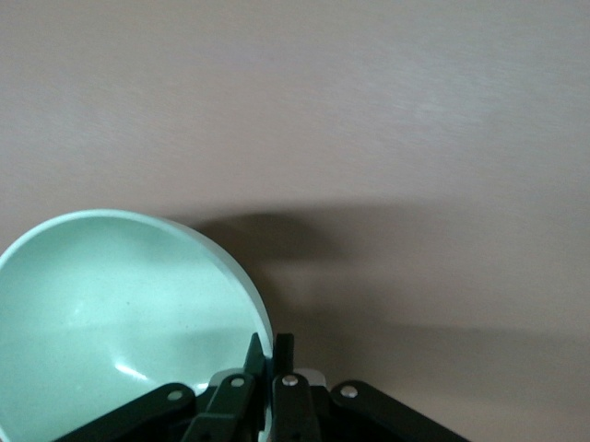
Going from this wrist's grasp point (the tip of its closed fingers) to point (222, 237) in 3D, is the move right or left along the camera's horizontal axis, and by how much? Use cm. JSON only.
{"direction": "left", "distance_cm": 2.8}

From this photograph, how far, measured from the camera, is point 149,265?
0.561 ft

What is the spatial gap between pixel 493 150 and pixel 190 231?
134 millimetres

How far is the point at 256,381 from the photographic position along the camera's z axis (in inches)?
4.76

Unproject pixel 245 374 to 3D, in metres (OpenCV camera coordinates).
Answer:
(-0.018, 0.053, 0.123)

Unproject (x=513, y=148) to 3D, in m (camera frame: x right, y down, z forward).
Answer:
(0.094, -0.032, 0.153)

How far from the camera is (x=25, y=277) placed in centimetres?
14.7

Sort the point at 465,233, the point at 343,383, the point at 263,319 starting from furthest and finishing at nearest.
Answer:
the point at 465,233 > the point at 263,319 > the point at 343,383

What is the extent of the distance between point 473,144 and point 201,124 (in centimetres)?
12.9

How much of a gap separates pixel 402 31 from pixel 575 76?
73 millimetres

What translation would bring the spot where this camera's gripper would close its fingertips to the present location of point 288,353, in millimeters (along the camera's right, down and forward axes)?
(7, -8, -23)

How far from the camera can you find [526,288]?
6.34 inches

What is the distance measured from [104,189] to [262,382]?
5.50 inches

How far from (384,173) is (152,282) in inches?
4.88

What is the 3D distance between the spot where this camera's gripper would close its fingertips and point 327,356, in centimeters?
3.6

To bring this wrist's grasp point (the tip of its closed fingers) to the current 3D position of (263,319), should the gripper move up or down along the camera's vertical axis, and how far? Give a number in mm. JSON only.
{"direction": "up", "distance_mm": 22}

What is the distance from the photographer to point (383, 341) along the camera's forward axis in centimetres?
17.9

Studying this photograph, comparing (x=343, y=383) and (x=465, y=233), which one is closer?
(x=343, y=383)

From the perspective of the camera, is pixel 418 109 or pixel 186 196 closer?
pixel 418 109

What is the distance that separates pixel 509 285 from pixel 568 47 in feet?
0.337

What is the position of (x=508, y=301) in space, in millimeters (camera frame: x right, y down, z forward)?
(98, 37, 164)

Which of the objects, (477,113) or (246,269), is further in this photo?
(246,269)

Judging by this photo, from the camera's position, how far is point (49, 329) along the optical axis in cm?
16.5

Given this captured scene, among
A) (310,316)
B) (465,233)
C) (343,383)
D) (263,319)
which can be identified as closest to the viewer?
(343,383)

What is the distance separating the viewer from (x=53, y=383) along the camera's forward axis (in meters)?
0.166

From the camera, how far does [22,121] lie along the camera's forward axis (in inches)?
7.92

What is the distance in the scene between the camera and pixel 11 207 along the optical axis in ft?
0.698
